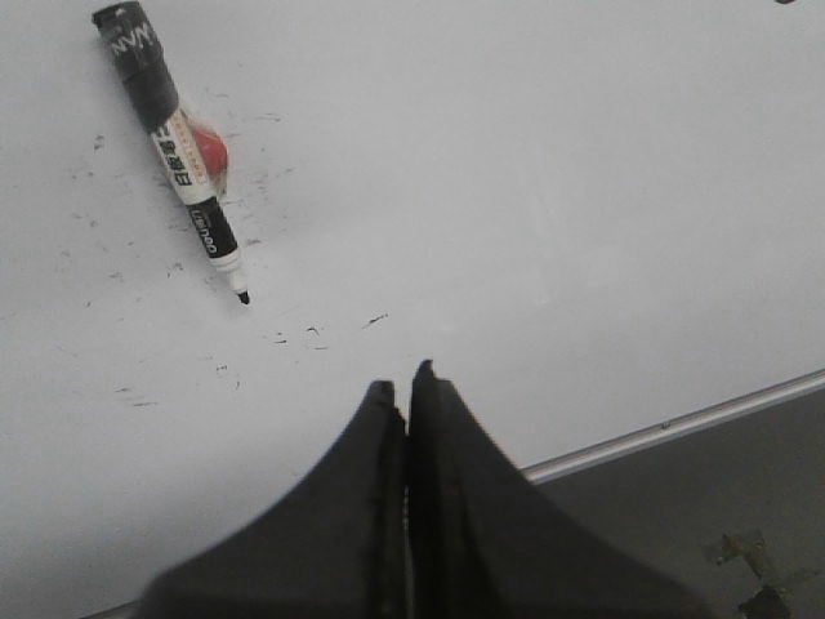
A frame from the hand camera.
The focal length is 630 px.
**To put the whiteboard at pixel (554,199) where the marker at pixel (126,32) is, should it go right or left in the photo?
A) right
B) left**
B)

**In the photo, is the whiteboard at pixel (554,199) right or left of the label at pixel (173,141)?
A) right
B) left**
A)

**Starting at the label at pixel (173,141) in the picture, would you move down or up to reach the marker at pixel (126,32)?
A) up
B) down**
A)

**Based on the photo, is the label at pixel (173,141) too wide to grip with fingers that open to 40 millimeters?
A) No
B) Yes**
A)

